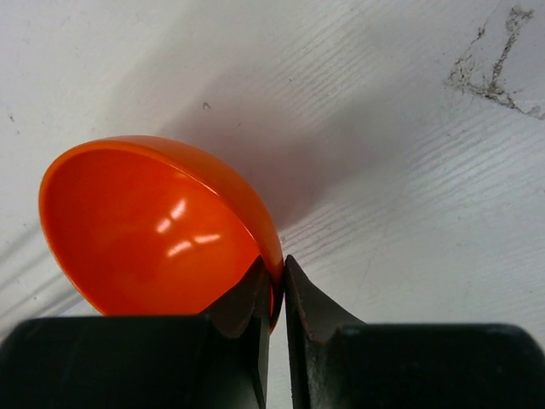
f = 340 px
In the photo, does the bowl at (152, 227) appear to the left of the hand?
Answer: Yes
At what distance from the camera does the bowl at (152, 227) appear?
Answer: 7.1in
